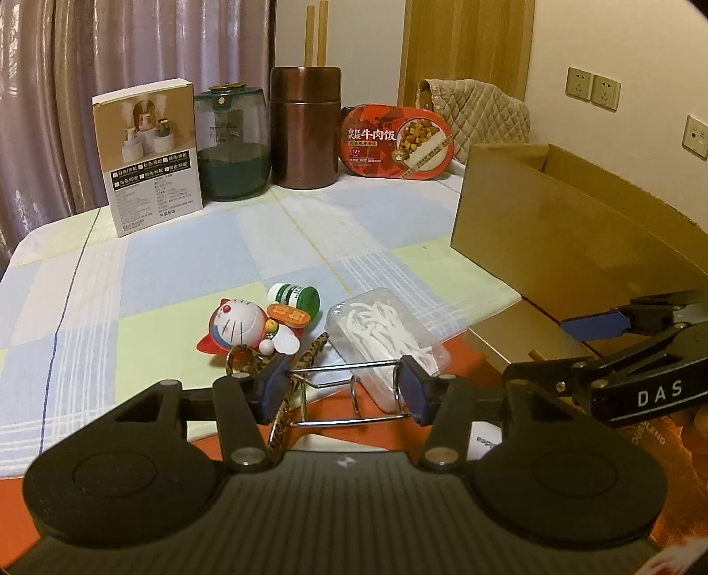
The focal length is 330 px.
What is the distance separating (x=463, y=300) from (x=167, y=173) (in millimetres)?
384

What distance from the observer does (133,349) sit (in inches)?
8.96

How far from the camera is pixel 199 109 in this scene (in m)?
0.364

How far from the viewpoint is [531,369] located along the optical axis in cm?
14.2

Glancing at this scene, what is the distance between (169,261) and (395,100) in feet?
1.843

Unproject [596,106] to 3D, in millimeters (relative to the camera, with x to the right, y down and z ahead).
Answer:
(685, -479, 612)

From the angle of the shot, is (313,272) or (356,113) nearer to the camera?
(313,272)

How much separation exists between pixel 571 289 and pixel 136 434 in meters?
0.328

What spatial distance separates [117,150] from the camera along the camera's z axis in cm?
30.4

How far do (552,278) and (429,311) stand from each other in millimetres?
128

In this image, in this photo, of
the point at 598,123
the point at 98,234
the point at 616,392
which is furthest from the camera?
the point at 598,123

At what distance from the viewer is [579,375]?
0.114 m

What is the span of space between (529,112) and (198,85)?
115.9 cm

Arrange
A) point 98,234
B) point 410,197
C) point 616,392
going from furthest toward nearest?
point 410,197 > point 98,234 > point 616,392

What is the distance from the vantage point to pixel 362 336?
22.8cm

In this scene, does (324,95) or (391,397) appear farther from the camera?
(324,95)

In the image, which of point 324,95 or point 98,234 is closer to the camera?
point 98,234

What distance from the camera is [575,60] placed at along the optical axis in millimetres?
599

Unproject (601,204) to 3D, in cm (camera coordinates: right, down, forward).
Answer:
(20.9, -6.3, 20.6)

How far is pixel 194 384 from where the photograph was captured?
211 millimetres

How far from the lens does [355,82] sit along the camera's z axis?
720 millimetres

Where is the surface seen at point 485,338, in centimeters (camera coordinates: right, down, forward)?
(7.9, 3.2, 17.4)

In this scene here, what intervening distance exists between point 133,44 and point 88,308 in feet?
3.832
